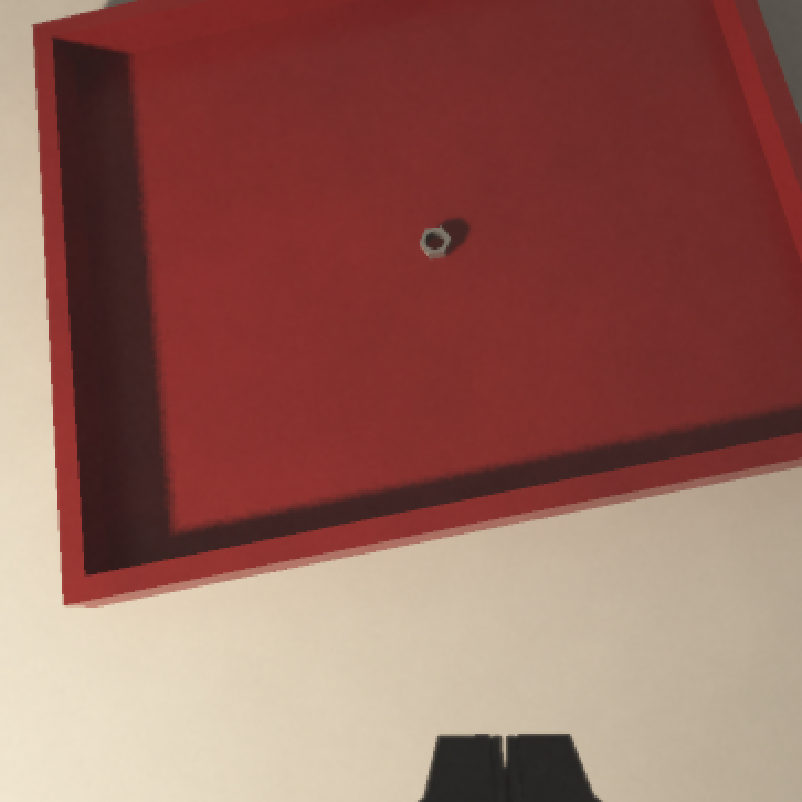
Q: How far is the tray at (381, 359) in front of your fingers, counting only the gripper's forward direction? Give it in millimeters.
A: 183 mm
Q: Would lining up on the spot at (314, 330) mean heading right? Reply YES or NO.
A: NO
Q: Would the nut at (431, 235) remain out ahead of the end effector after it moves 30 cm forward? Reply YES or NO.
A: NO
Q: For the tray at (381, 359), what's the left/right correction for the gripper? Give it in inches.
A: left: 1.1 in
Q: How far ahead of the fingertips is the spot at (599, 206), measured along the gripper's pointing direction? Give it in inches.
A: 8.6 in
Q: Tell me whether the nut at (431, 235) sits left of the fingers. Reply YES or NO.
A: YES
